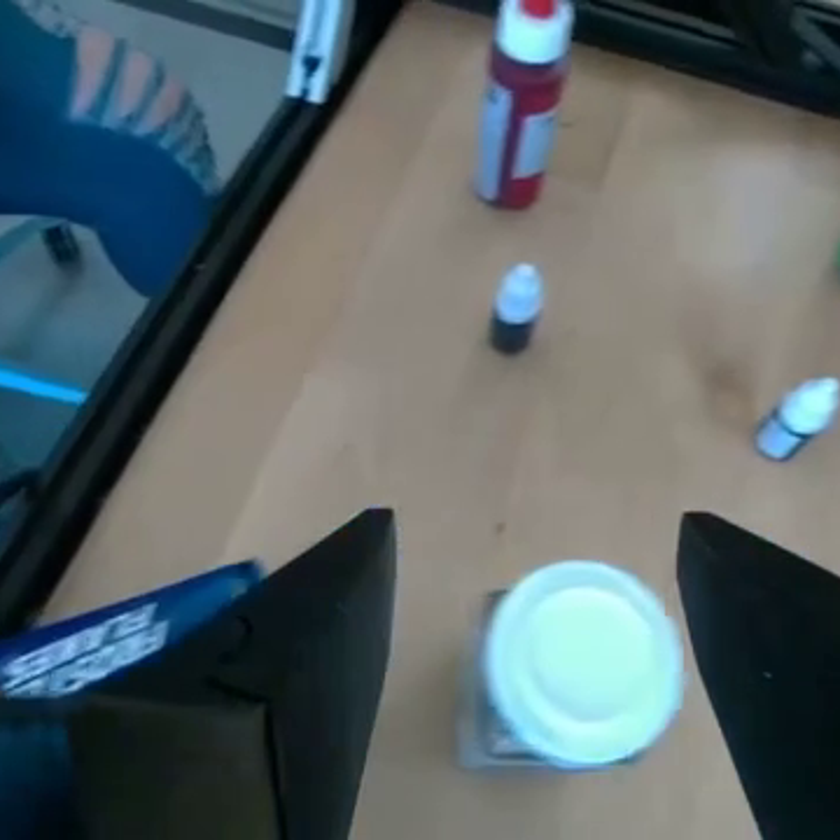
Sideways, where's the white-lidded jar @ x=584, y=661 compared to the fingertips?
right by 1.4 centimeters
Vertically, in the gripper's view, how far is the small red bottle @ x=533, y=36 from the jaws' center line?
up by 9.1 centimeters
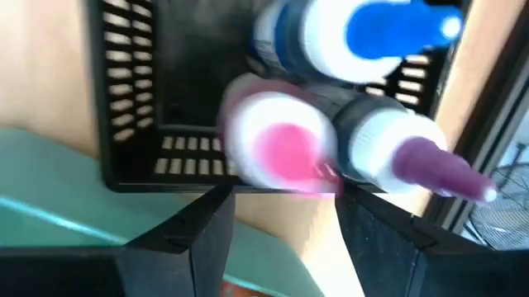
Sideways, where's the blue-capped white bottle compared to the fingertips?
right by 1.0 centimeters
Vertically, in the gripper's view, how far is the blue-capped white bottle from the jaws' center line?
up by 5.7 centimeters
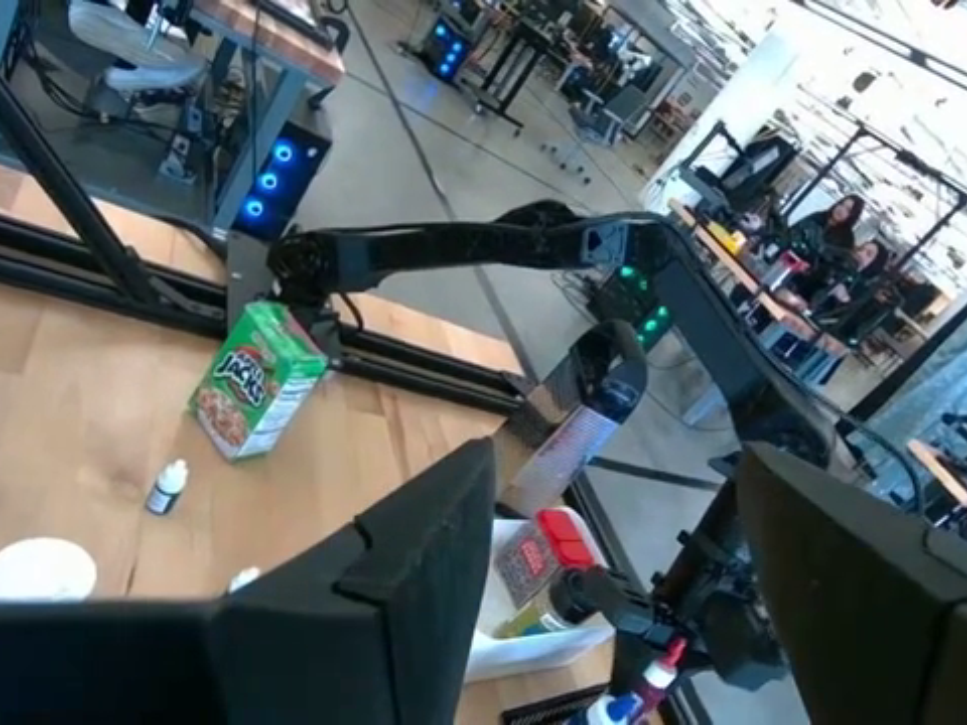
Sideways, where's the white round lid @ x=39, y=570 compared to the fingertips?
left by 26.7 centimeters
Vertically, in the gripper's view, how far is the white round lid @ x=39, y=570 from the jaws' center line?
down by 15.3 centimeters
